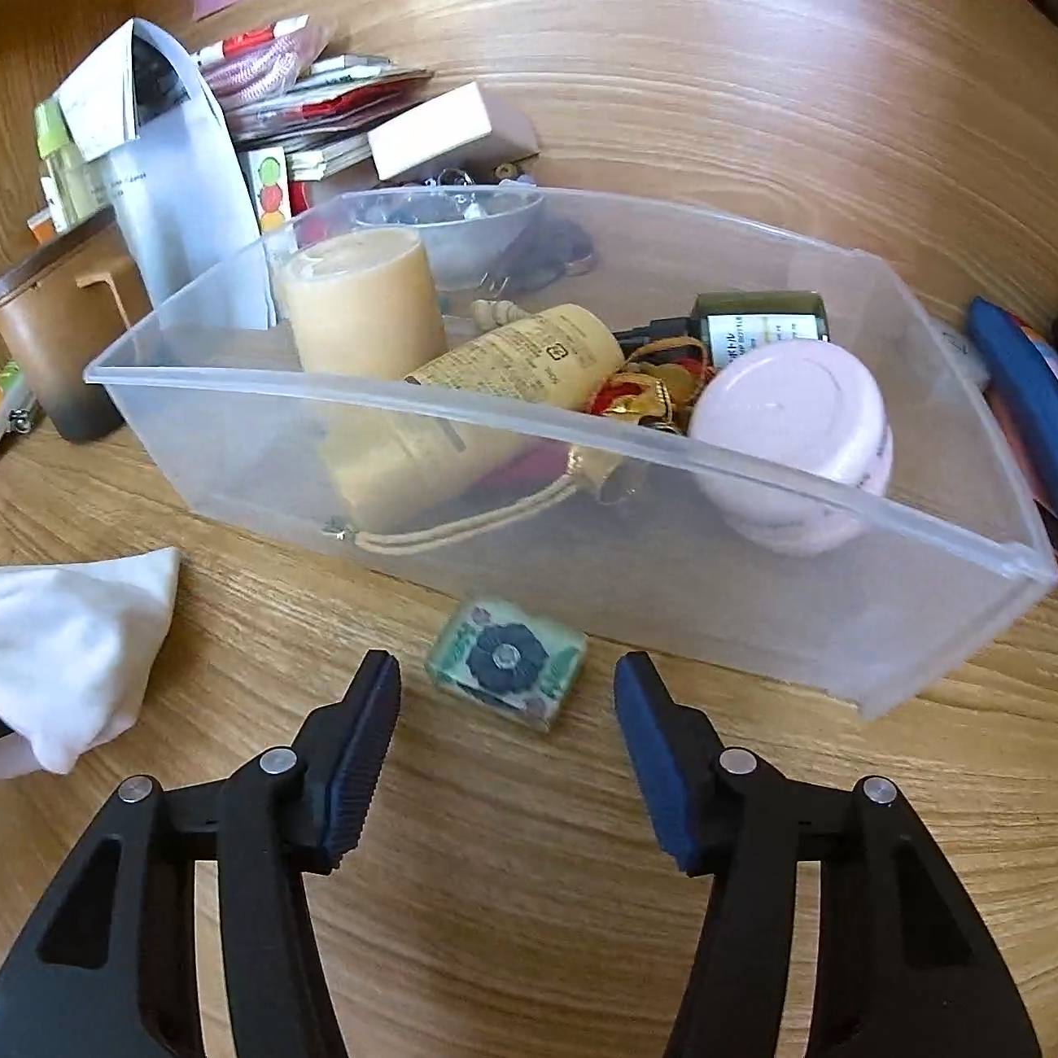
Q: What does the small packet at (504, 659) measure across (centimeters)? Answer in JSON.
A: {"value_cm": 3.5}
Q: Of the tall cream candle at (360, 299) and the small packet at (504, 659), which has the smaller depth? Answer in JSON.
A: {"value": "small packet"}
